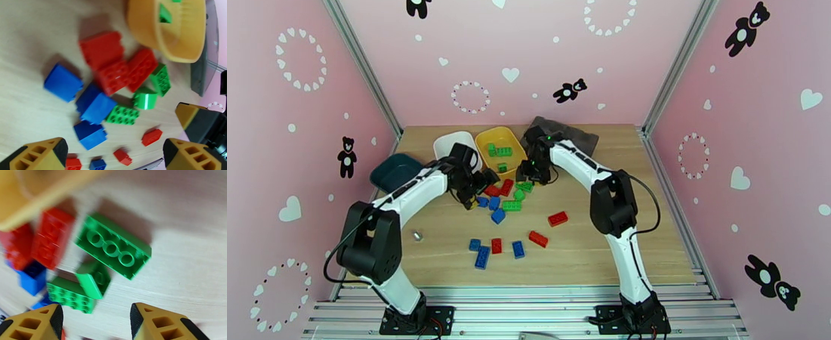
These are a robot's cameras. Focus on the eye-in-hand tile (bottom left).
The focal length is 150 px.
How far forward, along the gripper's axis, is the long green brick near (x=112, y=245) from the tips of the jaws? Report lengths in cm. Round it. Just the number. 6
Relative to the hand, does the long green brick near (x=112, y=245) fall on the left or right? right
